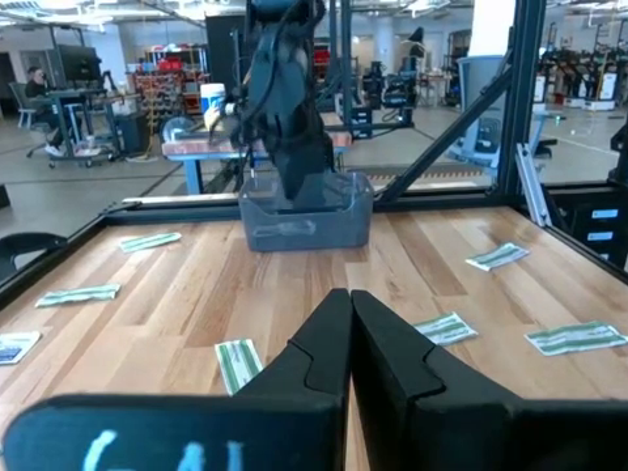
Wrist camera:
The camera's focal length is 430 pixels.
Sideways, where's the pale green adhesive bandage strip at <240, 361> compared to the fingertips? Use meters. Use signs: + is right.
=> -0.082
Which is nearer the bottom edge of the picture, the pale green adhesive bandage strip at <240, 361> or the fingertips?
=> the pale green adhesive bandage strip at <240, 361>
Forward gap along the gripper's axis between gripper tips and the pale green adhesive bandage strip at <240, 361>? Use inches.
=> 9.2
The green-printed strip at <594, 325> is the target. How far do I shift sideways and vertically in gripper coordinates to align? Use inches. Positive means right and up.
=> [+10.4, -6.6]
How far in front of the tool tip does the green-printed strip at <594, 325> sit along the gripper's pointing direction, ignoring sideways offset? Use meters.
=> 0.269
